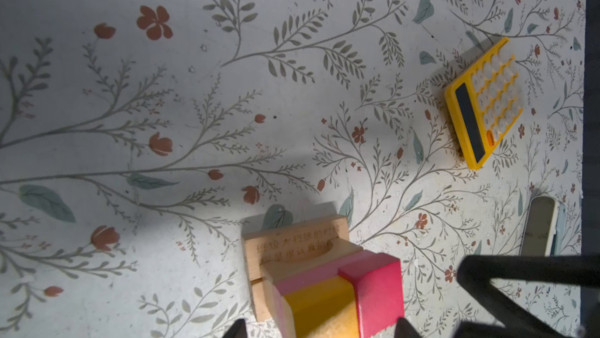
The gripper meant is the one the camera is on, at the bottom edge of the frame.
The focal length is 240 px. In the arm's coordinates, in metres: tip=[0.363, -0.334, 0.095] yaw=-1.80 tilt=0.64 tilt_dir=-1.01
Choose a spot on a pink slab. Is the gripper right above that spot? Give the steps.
Pink slab: at (372, 274)
Going straight down, the gripper lands at: (312, 326)
Offset right in the picture ≈ 0.031 m
Offset up in the picture ≈ 0.016 m
Picture right, in the arm's axes = (cos(yaw), sin(yaw)) = (cos(-1.80), sin(-1.80)) = (-0.227, -0.974)
Picture up, in the arm's axes = (-sin(yaw), cos(yaw)) = (0.974, -0.227)
Move = offset right · picture right + offset up · picture up = 0.031 · (-0.227, -0.974) + 0.016 · (0.974, -0.227) = (0.009, -0.034) m
New position = tip + move = (0.363, -0.334) + (0.009, -0.034) = (0.372, -0.368) m
Distance to move = √(0.009² + (-0.034)²) = 0.035 m
Lined up (within 0.02 m)? 0.035 ≥ 0.02, so no
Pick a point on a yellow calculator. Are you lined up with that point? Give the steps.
Yellow calculator: at (484, 95)
Going straight down, the gripper lands at: (312, 326)
Offset right in the picture ≈ 0.220 m
Offset up in the picture ≈ 0.145 m
Picture right, in the arm's axes = (cos(yaw), sin(yaw)) = (cos(-1.80), sin(-1.80)) = (-0.227, -0.974)
Picture up, in the arm's axes = (-sin(yaw), cos(yaw)) = (0.974, -0.227)
Move = offset right · picture right + offset up · picture up = 0.220 · (-0.227, -0.974) + 0.145 · (0.974, -0.227) = (0.091, -0.247) m
New position = tip + move = (0.363, -0.334) + (0.091, -0.247) = (0.454, -0.581) m
Distance to move = √(0.091² + (-0.247)²) = 0.263 m
Lined up (within 0.02 m)? 0.263 ≥ 0.02, so no
